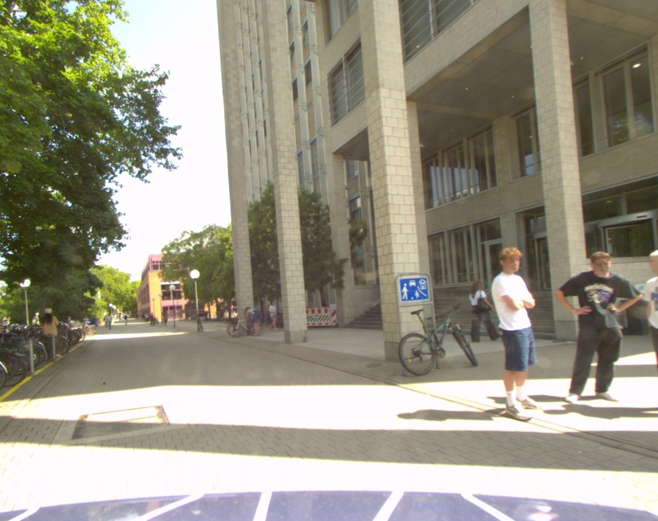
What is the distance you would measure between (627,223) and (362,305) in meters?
10.5

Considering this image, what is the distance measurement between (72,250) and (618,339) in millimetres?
12323

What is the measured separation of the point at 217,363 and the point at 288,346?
308 cm

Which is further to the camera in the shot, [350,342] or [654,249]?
[654,249]

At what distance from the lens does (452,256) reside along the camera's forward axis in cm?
2174

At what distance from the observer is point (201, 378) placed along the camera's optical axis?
26.0ft

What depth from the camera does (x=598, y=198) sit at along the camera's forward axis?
1696 centimetres

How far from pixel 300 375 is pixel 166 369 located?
366cm

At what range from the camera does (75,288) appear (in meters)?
39.4

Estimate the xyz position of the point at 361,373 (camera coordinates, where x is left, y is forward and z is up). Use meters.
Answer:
(-0.61, 7.90, -2.30)

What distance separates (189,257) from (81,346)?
117 ft

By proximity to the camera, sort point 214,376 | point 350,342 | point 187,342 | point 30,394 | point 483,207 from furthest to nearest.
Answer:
point 483,207 → point 187,342 → point 350,342 → point 214,376 → point 30,394

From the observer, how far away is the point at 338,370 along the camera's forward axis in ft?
27.4

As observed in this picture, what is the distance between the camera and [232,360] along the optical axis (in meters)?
10.4

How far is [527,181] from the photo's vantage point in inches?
705

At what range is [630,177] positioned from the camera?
14.9 meters

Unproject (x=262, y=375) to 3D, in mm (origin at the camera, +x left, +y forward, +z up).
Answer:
(1476, 8096, -2495)

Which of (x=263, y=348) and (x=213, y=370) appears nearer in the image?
(x=213, y=370)

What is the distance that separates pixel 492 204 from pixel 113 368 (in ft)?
56.1

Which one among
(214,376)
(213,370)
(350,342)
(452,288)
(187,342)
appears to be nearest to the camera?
(214,376)

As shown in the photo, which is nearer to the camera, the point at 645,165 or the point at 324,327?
the point at 645,165

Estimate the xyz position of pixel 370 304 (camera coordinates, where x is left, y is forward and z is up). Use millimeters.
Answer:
(-1991, 20820, -2358)

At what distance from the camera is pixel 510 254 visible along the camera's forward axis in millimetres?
18478
